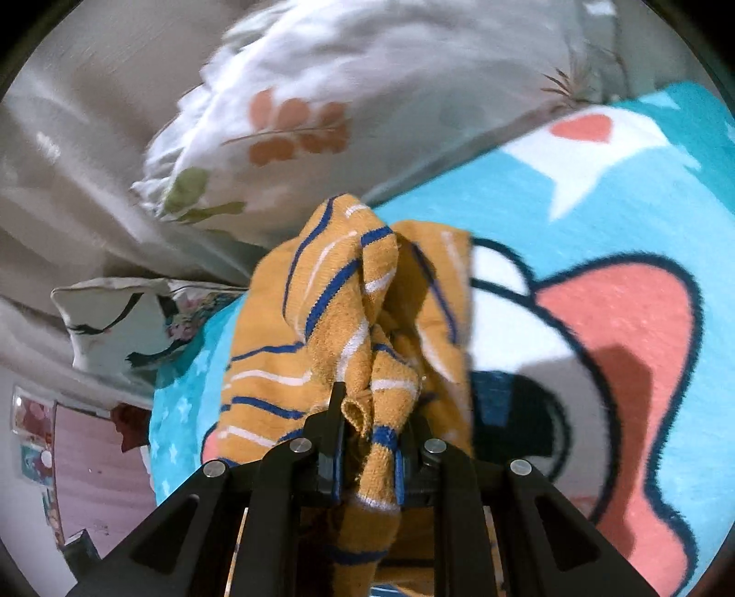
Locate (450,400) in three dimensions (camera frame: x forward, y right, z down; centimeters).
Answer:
(13.1, 4.3, 4.2)

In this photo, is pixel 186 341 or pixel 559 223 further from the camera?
pixel 186 341

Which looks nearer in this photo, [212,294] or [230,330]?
[230,330]

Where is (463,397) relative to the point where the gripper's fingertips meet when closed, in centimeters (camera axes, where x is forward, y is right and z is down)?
(0.4, 5.0, 0.6)

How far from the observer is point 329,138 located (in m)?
0.17

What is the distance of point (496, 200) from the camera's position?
0.580ft

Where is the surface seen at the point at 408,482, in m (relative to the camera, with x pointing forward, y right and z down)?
(0.067, 0.012, 0.046)

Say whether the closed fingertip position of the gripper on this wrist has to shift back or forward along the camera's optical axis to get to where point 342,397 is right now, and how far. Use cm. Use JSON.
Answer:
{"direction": "back", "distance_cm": 3.1}

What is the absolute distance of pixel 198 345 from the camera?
41.9 centimetres

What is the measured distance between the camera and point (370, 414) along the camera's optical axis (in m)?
0.09

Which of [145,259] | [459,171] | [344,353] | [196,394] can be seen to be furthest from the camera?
[196,394]

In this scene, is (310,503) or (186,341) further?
(186,341)

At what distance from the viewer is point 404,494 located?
64mm

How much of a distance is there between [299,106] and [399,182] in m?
0.11

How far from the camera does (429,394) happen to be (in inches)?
5.15

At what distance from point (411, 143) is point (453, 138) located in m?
0.03

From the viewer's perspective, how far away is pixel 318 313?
0.12 m

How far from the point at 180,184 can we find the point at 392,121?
7.21 inches

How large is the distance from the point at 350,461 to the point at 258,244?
0.918ft

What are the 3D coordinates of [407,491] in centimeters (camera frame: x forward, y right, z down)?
(6.5, 1.2, 4.7)

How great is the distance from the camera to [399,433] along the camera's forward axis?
3.38 inches

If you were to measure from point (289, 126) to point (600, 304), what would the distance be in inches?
8.79

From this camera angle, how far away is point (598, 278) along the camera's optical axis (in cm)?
11.9

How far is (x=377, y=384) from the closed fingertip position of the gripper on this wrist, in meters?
0.03

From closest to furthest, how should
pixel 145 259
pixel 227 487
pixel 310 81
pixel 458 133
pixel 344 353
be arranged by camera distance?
pixel 227 487 → pixel 344 353 → pixel 310 81 → pixel 458 133 → pixel 145 259

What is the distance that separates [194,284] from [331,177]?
0.31 m

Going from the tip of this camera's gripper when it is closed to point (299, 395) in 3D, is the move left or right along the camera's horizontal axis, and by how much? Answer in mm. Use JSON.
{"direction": "left", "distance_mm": 38}
